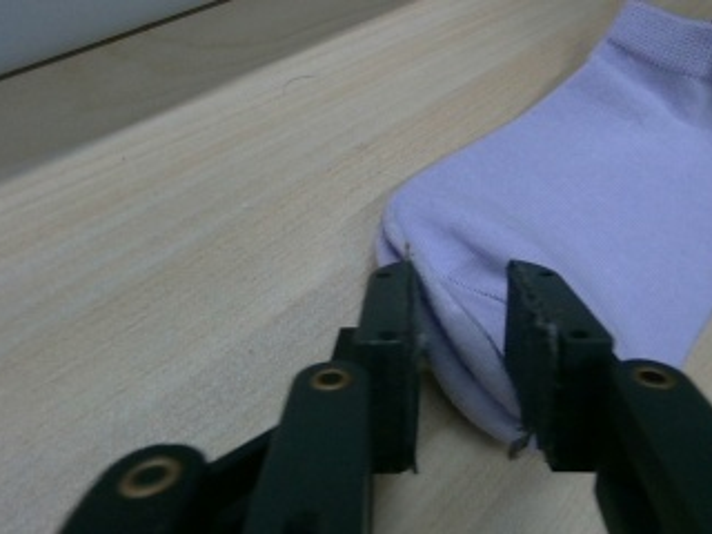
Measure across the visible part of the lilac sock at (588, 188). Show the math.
True size ≈ 8.4 cm
Edge pixels: (527, 114), (702, 327)
Apparent size = √((702 - 527)² + (327 - 114)²) = 276 px
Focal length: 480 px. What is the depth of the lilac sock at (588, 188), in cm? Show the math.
Distance from the camera = focal length · true size / apparent size = 480 · 8.4 / 276 = 14.6 cm
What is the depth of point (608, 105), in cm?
16.9
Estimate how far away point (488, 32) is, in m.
0.182
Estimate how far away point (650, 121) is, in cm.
16.9
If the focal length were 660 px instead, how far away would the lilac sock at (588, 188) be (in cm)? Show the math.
Distance from the camera = focal length · true size / apparent size = 660 · 8.4 / 276 = 20.1 cm
